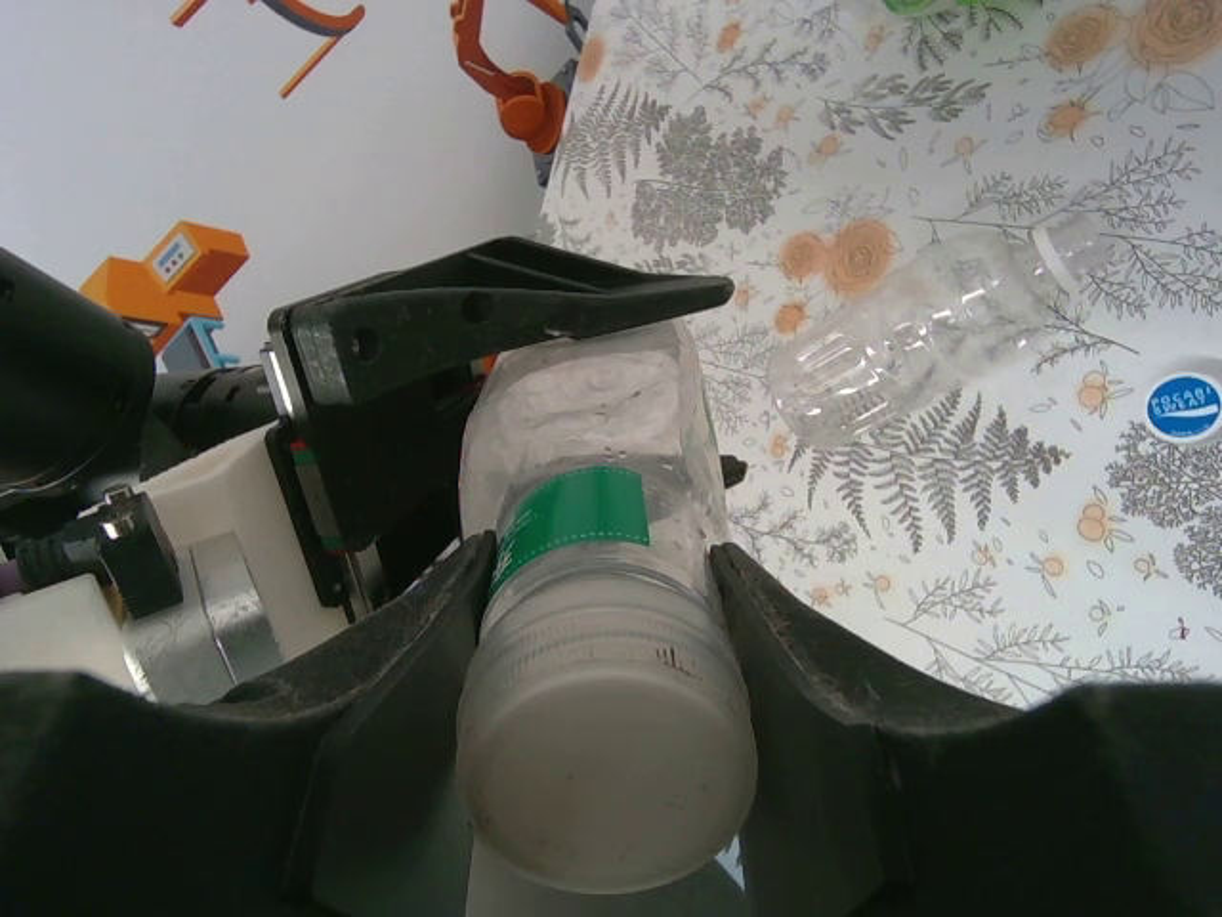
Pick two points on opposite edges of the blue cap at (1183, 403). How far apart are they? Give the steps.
Actual span ≈ 2.8 cm
Edges: (1183, 373), (1183, 442)
Span in the image = 442 - 373 = 69 px
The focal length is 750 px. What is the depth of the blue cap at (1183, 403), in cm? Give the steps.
Depth = focal length · actual span / span in the image = 750 · 2.8 / 69 = 30.4 cm
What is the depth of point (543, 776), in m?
0.096
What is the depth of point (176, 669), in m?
0.130
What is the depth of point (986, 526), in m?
0.371
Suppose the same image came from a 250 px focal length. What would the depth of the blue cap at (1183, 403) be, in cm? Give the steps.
Depth = focal length · actual span / span in the image = 250 · 2.8 / 69 = 10.1 cm
